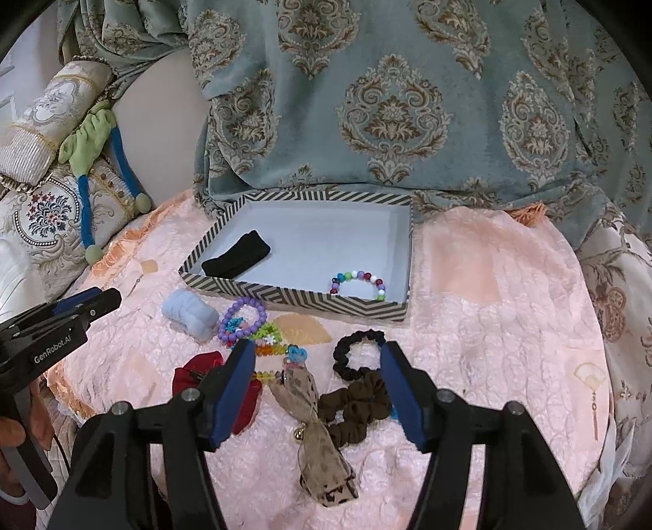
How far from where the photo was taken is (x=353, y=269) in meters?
0.346

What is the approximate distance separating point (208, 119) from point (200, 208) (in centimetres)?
22.2

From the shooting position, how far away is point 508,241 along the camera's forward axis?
32.9 cm

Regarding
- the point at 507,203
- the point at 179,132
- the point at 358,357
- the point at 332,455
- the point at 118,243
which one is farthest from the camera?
the point at 179,132

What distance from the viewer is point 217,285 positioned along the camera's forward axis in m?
0.329

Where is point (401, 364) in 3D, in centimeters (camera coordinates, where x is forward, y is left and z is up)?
(9.3, -3.0, -3.9)

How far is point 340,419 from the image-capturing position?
198 mm

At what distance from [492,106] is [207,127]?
0.607 meters

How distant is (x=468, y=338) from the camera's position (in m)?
0.241

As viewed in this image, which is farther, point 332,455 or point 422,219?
point 422,219

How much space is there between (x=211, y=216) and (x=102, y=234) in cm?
45.9

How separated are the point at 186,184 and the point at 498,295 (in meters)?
0.828

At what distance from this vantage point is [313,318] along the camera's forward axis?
294mm

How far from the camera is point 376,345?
257mm

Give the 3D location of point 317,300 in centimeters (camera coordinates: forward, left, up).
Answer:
(28.7, 1.0, -4.0)

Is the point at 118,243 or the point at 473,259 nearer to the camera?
the point at 473,259

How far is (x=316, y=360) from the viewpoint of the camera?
254 millimetres
